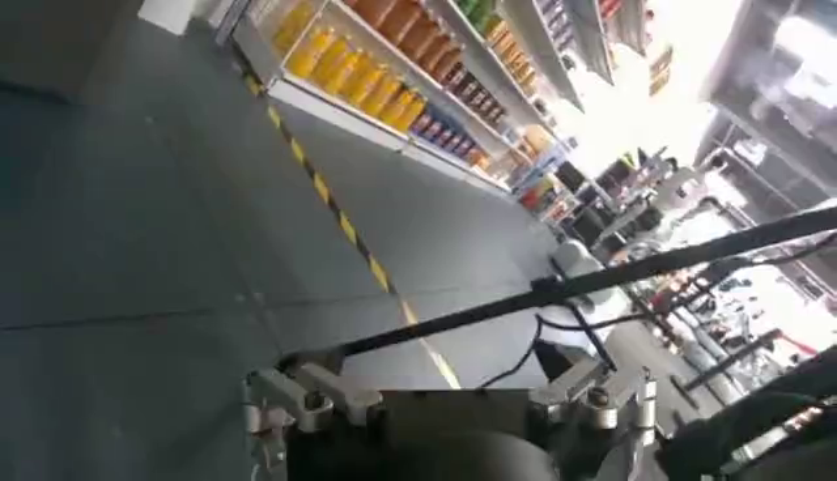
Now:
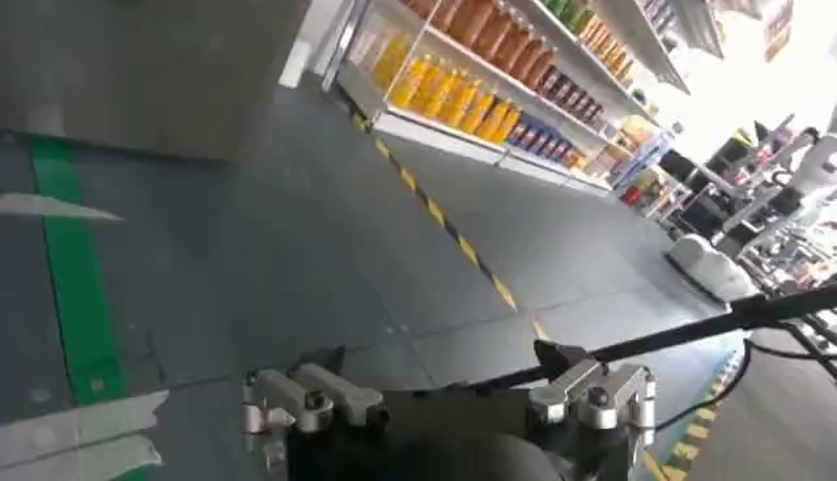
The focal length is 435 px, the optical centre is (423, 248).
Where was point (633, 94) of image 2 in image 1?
[534, 104]
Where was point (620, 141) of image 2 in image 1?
[521, 147]
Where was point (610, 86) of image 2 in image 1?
[513, 93]
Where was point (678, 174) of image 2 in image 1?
[570, 185]
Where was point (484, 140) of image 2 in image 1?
[387, 125]
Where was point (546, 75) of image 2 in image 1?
[453, 71]
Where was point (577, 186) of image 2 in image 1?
[478, 184]
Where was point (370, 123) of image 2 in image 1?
[265, 88]
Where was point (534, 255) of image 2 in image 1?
[419, 242]
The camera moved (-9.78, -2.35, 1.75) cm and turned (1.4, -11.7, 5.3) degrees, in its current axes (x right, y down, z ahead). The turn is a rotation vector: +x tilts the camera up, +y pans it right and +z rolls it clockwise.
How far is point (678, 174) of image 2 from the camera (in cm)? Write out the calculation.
Match in image 1: (570, 185)
Lens distortion: small
With the camera's turn undone = (570, 185) rotated by (-1.4, 11.7, -5.3) degrees = (670, 171)
Disparity in x = 670 − 678 = -8 px, too small to triangulate
Depth by eye ≈ 468.6 cm
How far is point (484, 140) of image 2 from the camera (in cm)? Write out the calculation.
Match in image 1: (387, 125)
Lens distortion: small
With the camera's turn undone = (387, 125) rotated by (-1.4, 11.7, -5.3) degrees = (465, 136)
Disparity in x = 465 − 484 = -19 px
Pixels from centre = 465 − 423 = 42 px
Depth = (focal length × move right − pixels from centre × move ahead) / disparity = (435 × (-9.78) − 42 × 1.75) / (-19) = (-4254.3 − 73.5) / (-19) = -4327.8 / (-19) = 227.8 cm
